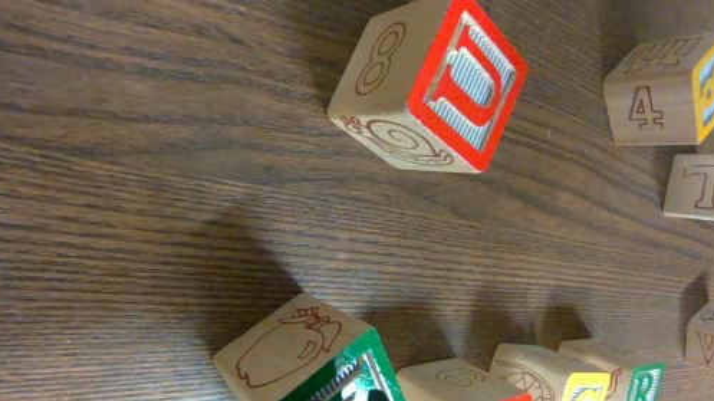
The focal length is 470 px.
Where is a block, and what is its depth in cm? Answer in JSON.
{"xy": [425, 95], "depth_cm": 9.7}
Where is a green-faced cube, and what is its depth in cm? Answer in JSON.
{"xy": [637, 374], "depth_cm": 18.0}
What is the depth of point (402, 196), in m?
0.14
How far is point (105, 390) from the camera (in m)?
0.10
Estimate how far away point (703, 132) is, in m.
0.17
